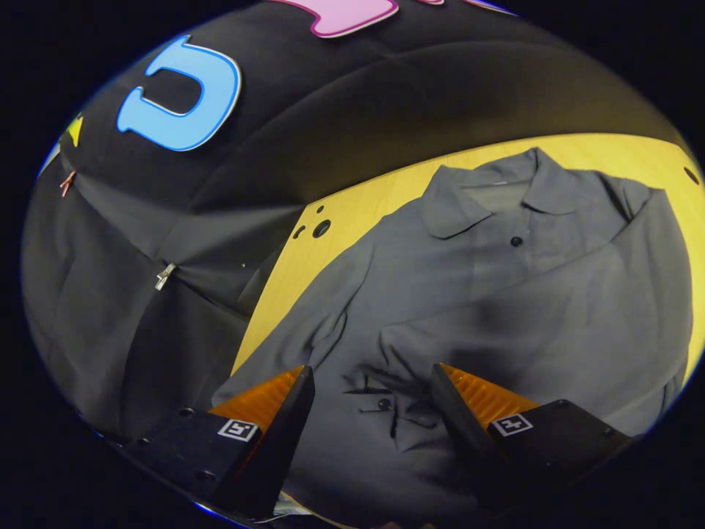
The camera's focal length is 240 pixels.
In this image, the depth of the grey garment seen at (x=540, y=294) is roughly 16.8 cm.
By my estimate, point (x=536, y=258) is 18.9 cm from the camera.
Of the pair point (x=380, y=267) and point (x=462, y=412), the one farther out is point (x=380, y=267).
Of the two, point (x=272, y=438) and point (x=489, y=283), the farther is point (x=489, y=283).
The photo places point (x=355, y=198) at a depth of 50.8 cm.
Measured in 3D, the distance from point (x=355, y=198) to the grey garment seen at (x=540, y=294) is 42.9 cm.
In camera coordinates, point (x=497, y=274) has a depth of 21.0 cm.
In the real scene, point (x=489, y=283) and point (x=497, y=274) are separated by 1.4 cm, point to point.
